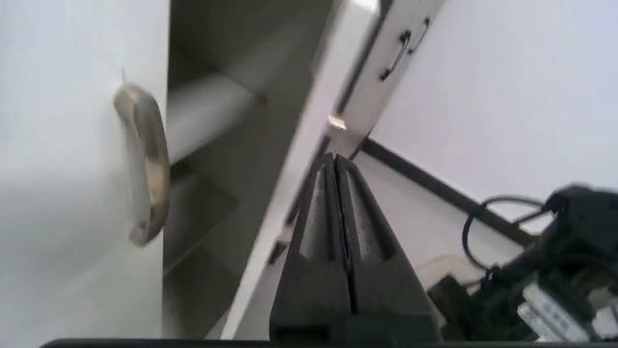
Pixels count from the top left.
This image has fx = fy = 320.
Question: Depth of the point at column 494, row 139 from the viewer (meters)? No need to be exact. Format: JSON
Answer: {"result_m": 1.35}

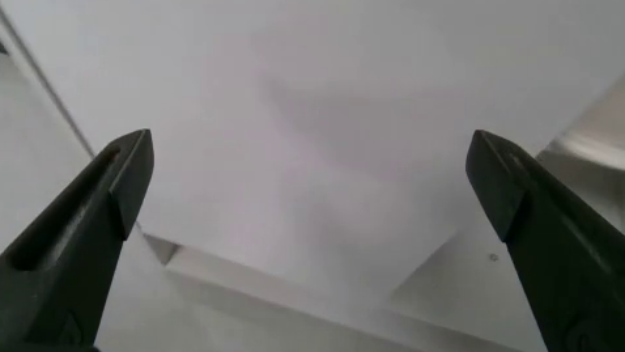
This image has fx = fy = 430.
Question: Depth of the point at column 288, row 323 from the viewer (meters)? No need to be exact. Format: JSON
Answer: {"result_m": 0.59}

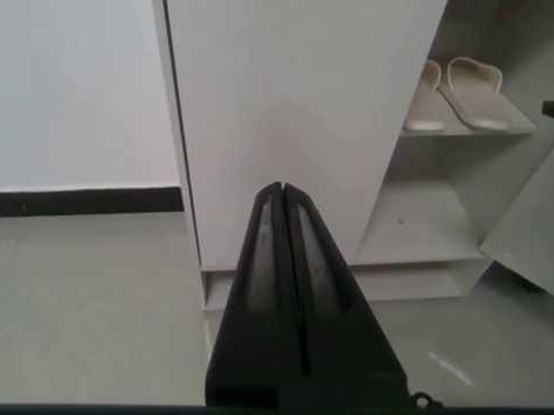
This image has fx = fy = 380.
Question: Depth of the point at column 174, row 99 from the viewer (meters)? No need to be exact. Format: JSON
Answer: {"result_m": 0.38}

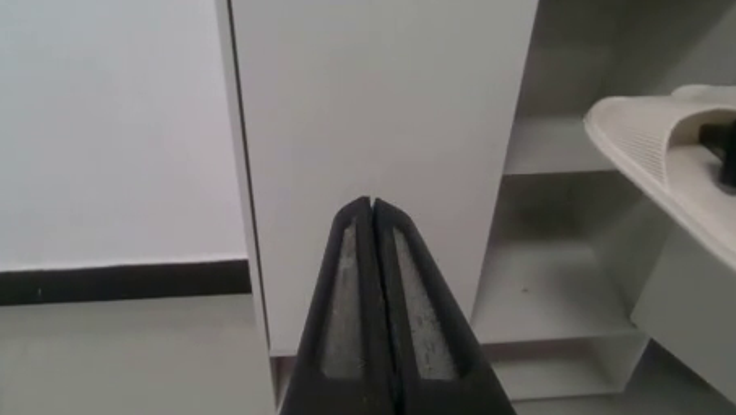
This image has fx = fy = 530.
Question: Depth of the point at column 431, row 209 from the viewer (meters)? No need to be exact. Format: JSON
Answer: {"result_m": 0.57}

